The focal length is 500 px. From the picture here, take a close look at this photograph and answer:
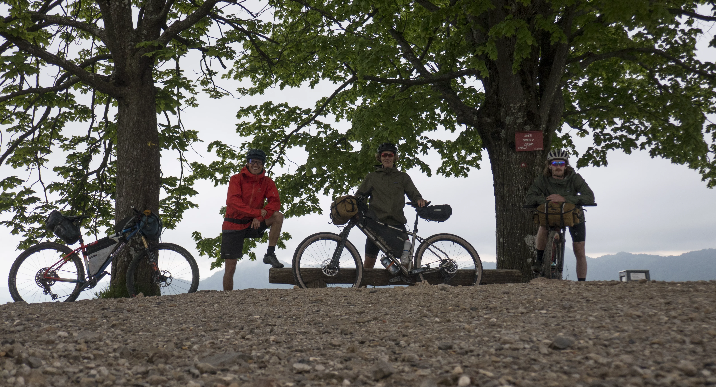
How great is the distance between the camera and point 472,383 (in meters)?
3.21

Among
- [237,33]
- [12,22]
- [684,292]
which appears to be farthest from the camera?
[237,33]

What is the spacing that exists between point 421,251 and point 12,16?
8463 mm

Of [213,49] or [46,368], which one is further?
[213,49]

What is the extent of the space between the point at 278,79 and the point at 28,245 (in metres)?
7.68

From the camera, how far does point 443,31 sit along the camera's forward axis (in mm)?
13539

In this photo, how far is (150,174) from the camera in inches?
353

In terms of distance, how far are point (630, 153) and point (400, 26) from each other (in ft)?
28.1

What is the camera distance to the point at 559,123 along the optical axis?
11.4 meters

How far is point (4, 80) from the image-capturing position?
10320 mm

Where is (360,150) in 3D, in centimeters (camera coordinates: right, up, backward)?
(7, 108, -1258)

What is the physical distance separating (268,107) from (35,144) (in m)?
5.91

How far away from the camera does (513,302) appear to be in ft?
18.5

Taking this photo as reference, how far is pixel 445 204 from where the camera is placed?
7.59m

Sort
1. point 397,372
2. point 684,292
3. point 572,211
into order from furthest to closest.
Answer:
1. point 572,211
2. point 684,292
3. point 397,372

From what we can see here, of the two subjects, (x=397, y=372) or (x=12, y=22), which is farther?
(x=12, y=22)

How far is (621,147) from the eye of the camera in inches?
593

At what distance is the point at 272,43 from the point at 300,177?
3.60 m

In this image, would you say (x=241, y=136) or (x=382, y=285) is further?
(x=241, y=136)

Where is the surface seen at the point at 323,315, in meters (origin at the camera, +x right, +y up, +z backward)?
(-0.38, -1.32, -5.38)

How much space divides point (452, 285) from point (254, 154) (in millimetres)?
3657

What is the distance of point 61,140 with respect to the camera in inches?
523

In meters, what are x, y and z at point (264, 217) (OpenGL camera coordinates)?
(-1.41, -0.36, -7.50)
